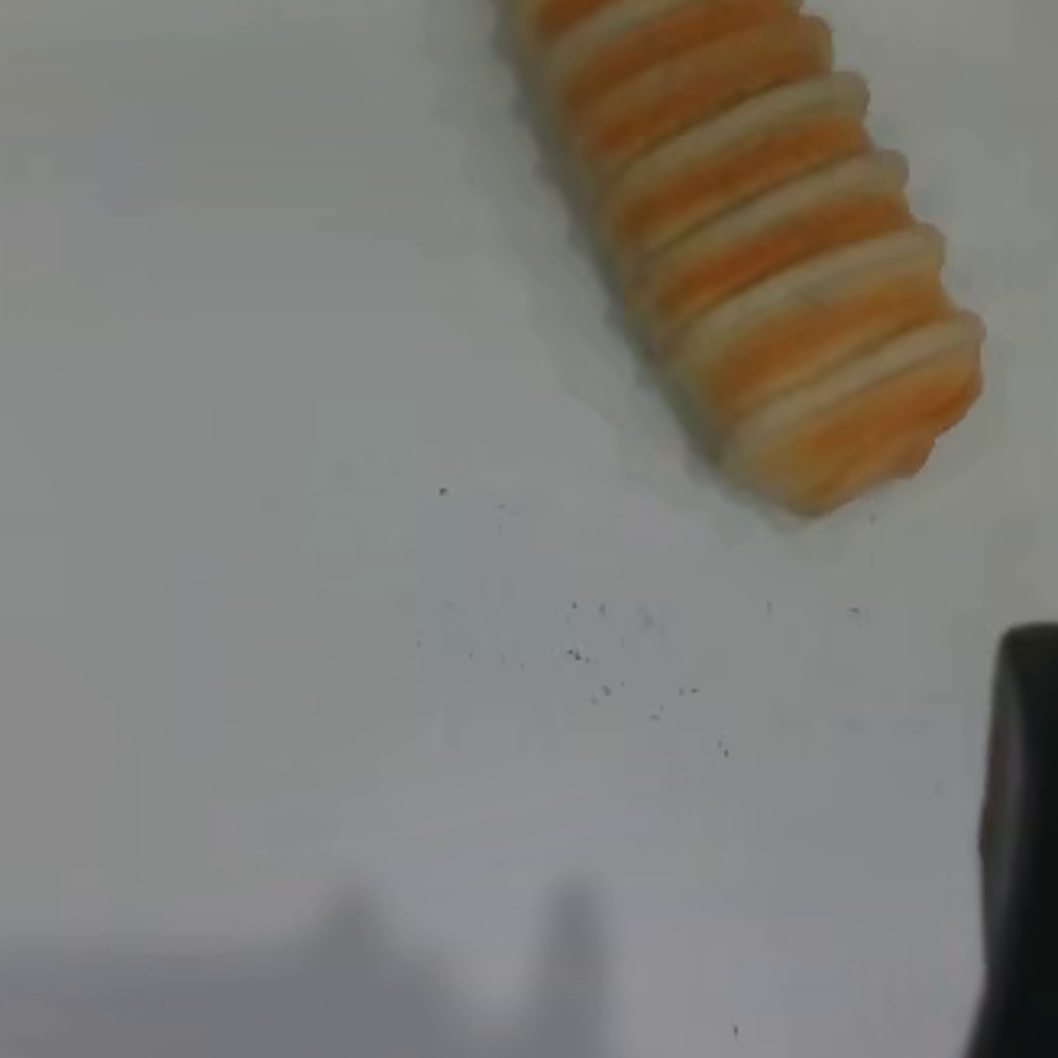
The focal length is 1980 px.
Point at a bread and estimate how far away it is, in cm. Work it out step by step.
Location: (771, 257)
Edges: (596, 234), (864, 105)
Size in pixels = sqrt((864 - 596)^2 + (234 - 105)^2) = 297 px
Real size ≈ 5.5 cm
Depth = focal length * real size / size in pixels = 1980 * 5.5 / 297 = 36.7 cm
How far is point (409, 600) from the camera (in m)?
0.35
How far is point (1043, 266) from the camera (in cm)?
40.1
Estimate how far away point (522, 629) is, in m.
0.35
